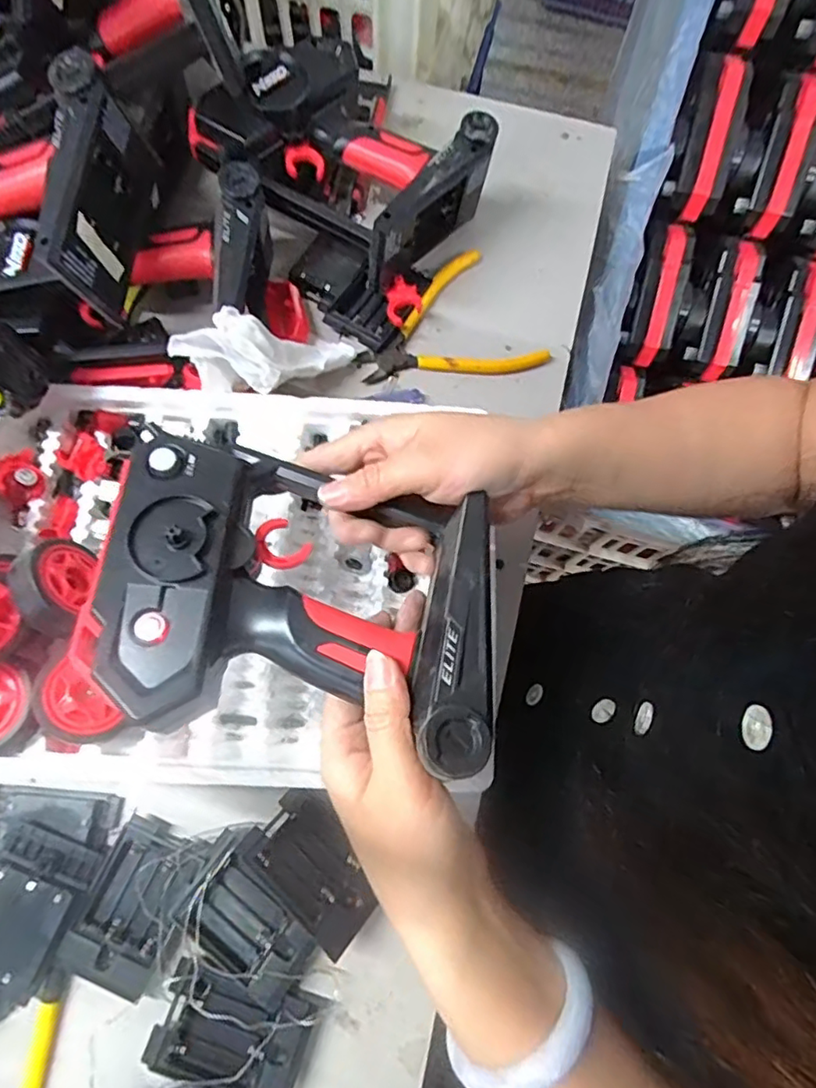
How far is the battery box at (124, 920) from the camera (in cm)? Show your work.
Edges: (169, 824), (90, 982)
True size ≈ 10.2 cm
Size in the image = √((169 − 90)² + (982 − 824)²) = 177 px
Focal length ≈ 590 px
Depth = focal length × true size / size in the image = 590 × 10.2 / 177 = 34.0 cm
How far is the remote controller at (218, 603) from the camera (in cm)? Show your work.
Edges: (89, 608), (491, 606)
True size ≈ 19.4 cm
Size in the image = √((491 − 89)² + (608 − 606)²) = 402 px
Depth = focal length × true size / size in the image = 590 × 19.4 / 402 = 28.5 cm
